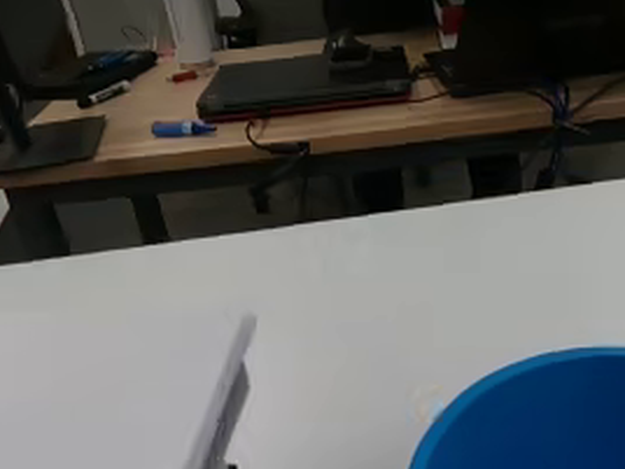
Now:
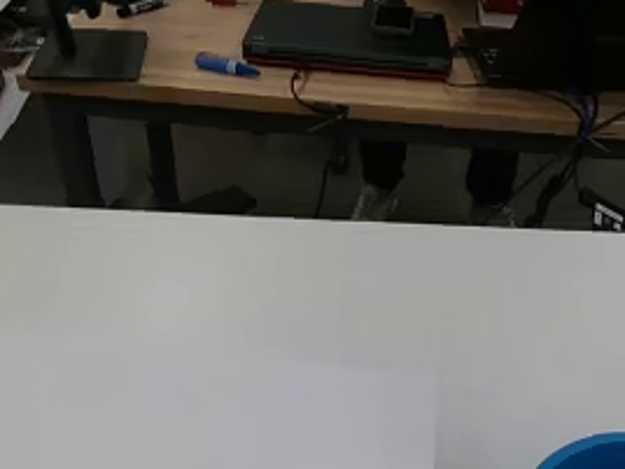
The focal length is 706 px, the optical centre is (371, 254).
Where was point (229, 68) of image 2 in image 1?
[185, 130]
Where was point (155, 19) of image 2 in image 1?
[115, 104]
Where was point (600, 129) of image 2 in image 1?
[576, 113]
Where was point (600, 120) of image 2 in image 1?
[574, 105]
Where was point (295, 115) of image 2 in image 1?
[257, 162]
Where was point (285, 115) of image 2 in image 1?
[248, 164]
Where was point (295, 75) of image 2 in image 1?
[250, 123]
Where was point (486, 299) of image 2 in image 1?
[436, 275]
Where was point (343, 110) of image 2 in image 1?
[305, 147]
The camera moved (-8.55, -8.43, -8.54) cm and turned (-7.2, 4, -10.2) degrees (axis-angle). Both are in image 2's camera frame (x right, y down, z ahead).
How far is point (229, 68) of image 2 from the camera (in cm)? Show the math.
In image 1: (185, 130)
Lens distortion: small
Without the rotation = (185, 130) rotated by (7.2, -4, 10.2) degrees = (159, -5)
Shift in y = -5 - 68 = -73 px
Pixels from centre = -5 - 254 = -259 px
Depth = (focal length * move down - pixels from centre * move ahead) / shift = (706 * (-8.43) - (-259) * (-8.54)) / (-73) = (-5951.58 - 2211.86) / (-73) = -8163.44 / (-73) = 111.8 cm
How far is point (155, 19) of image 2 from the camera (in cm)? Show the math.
In image 1: (115, 104)
Lens distortion: small
Without the rotation = (115, 104) rotated by (7.2, -4, 10.2) degrees = (87, -48)
Shift in x = 87 - 155 = -68 px
Pixels from centre = 87 - 371 = -284 px
Depth = (focal length * move right - pixels from centre * move ahead) / shift = (706 * (-8.55) - (-284) * (-8.54)) / (-68) = (-6036.3 - 2425.36) / (-68) = -8461.66 / (-68) = 124.4 cm
